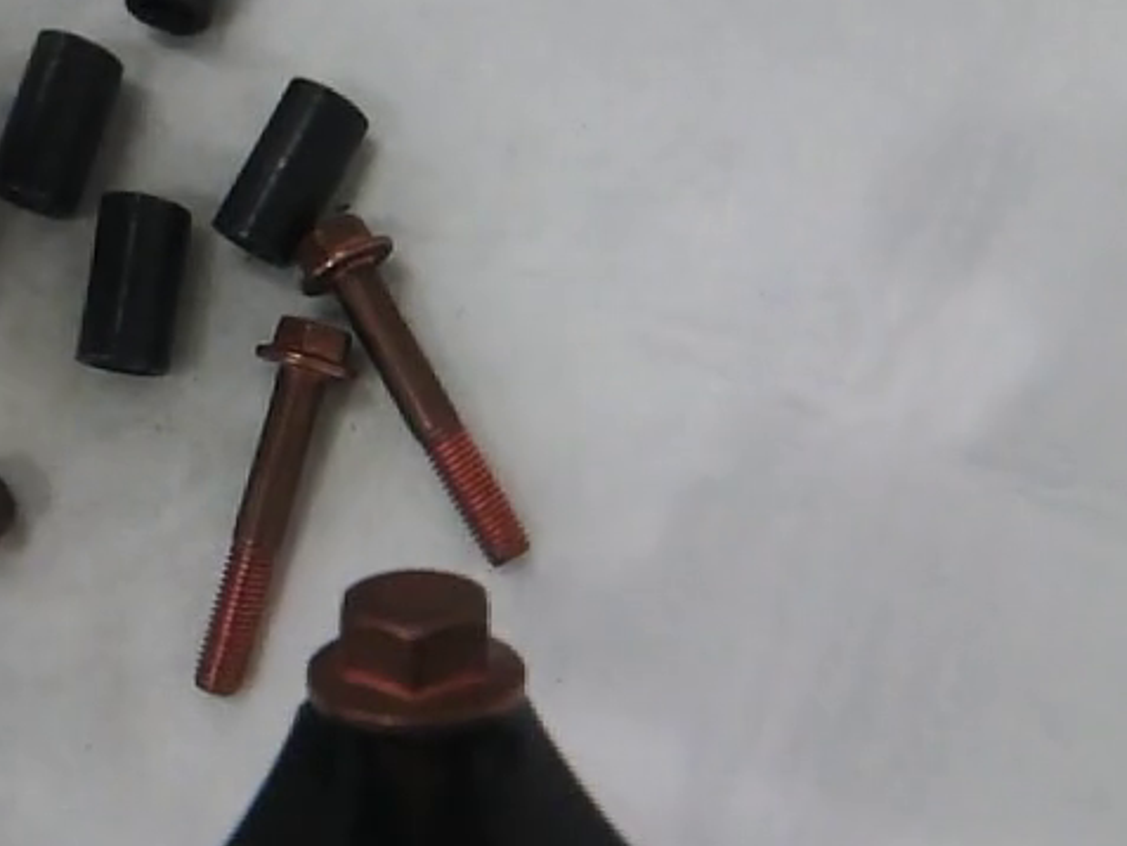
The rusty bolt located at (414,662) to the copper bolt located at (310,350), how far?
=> Between the rusty bolt located at (414,662) and the copper bolt located at (310,350), the distance is 13.0 cm.
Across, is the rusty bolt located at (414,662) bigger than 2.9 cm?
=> no
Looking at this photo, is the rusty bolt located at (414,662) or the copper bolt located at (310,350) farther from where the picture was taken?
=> Between the rusty bolt located at (414,662) and the copper bolt located at (310,350), the one lying at greater depth is the copper bolt.
